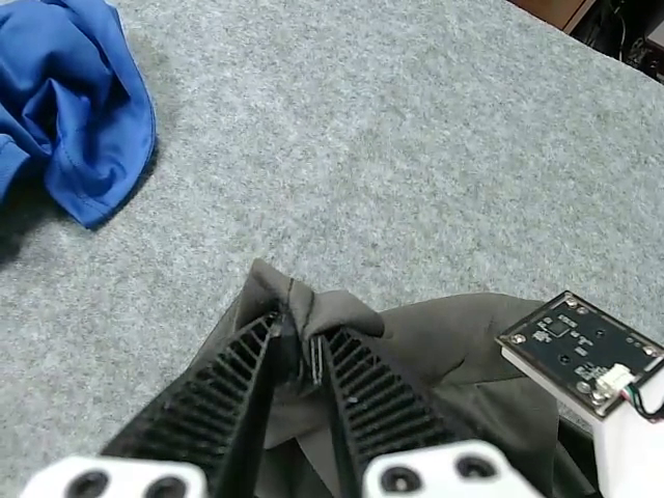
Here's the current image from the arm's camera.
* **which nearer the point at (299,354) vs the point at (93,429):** The point at (299,354).
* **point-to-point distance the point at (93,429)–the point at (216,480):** 8.1 inches.
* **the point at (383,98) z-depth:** 14.0 inches.
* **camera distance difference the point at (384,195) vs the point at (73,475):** 9.9 inches.
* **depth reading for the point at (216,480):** 2.9 inches.
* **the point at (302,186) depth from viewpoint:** 12.5 inches.
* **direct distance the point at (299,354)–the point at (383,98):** 10.8 inches.
